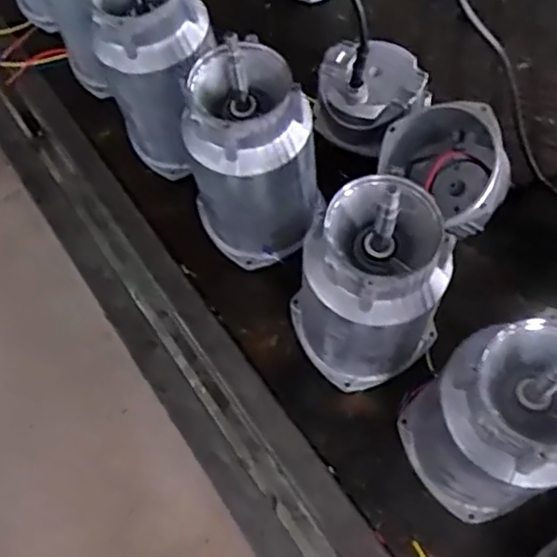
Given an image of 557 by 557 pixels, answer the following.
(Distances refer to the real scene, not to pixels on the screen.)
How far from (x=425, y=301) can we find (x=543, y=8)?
588mm

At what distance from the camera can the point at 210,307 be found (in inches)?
27.32

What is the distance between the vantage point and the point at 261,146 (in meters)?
0.557

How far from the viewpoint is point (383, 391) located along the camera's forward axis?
0.632 m

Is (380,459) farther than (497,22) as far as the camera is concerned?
No

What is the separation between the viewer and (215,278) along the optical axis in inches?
27.95

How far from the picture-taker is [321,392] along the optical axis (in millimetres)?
638

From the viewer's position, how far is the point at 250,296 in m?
0.696

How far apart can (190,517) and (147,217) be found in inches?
34.47

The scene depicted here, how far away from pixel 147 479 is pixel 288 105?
1124 mm

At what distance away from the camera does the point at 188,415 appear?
636 millimetres

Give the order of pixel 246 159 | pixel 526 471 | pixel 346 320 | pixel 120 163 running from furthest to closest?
pixel 120 163, pixel 246 159, pixel 346 320, pixel 526 471

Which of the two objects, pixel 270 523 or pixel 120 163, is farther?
pixel 120 163

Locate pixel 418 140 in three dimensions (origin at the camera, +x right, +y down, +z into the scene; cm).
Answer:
(15.7, -15.4, 70.9)

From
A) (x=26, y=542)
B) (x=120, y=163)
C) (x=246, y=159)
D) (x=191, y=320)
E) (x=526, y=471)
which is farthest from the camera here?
(x=26, y=542)

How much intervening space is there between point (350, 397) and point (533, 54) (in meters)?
0.525

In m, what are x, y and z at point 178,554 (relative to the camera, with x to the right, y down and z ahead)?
(-0.213, 0.587, 1.348)

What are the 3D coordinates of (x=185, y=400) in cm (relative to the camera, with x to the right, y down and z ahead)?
(-9.3, 12.3, 64.2)

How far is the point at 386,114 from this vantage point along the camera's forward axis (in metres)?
0.708

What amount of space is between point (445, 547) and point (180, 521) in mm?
935

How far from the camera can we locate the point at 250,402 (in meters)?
0.646

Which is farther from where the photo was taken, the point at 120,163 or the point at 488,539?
the point at 120,163

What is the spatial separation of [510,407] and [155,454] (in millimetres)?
1166
